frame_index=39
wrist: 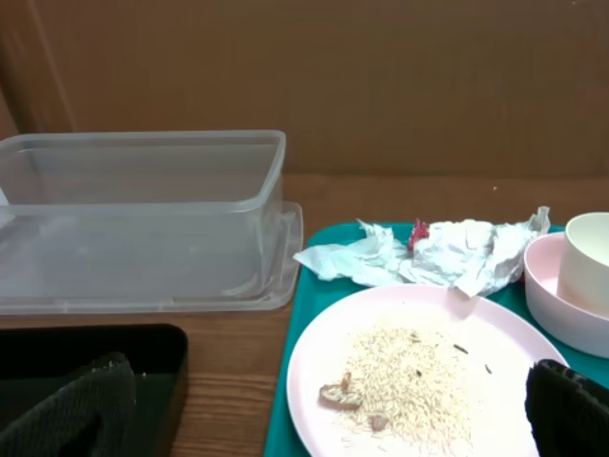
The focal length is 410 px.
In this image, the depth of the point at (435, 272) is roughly 0.35 meters.
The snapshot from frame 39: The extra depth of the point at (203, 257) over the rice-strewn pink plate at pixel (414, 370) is 0.06 meters.
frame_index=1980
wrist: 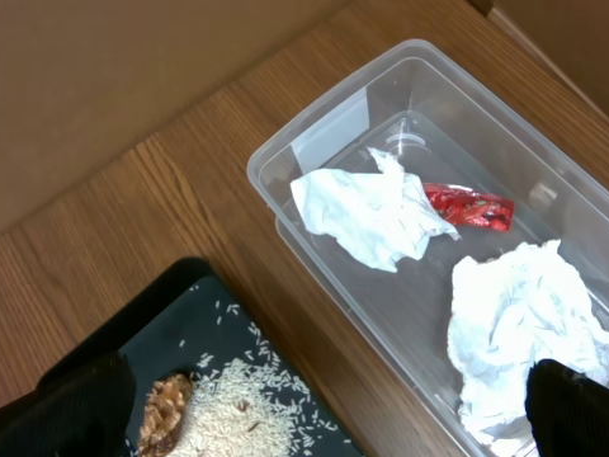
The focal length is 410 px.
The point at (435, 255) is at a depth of 0.37 meters.
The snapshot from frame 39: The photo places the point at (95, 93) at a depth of 0.60 meters.
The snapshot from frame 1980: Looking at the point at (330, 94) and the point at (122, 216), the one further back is the point at (122, 216).
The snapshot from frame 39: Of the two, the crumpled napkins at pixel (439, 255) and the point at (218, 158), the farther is the point at (218, 158).
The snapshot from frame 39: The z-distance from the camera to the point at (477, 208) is 0.50 meters.
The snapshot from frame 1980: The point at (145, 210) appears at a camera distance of 0.44 meters.
